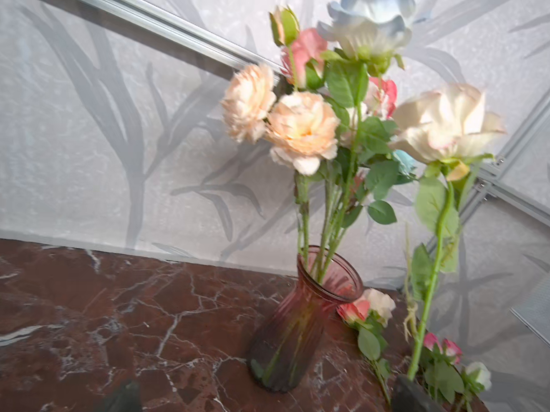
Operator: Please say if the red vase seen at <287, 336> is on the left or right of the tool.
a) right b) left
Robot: a
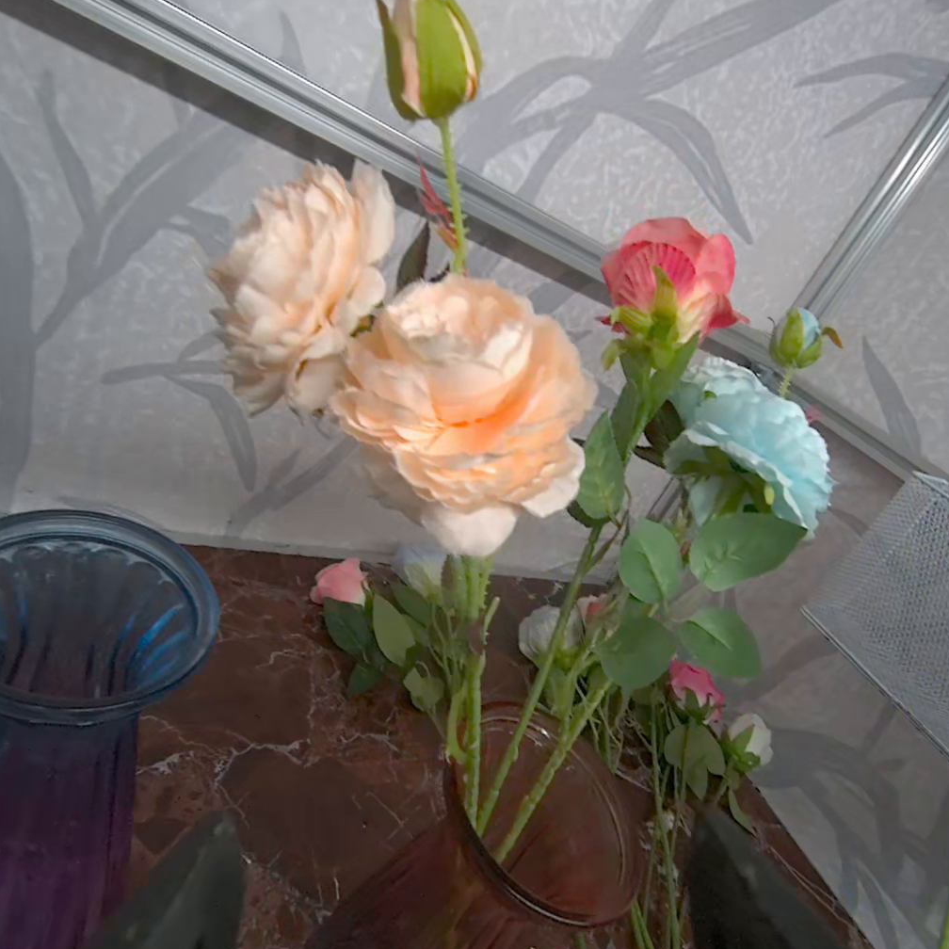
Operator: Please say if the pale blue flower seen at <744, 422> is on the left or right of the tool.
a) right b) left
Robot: a
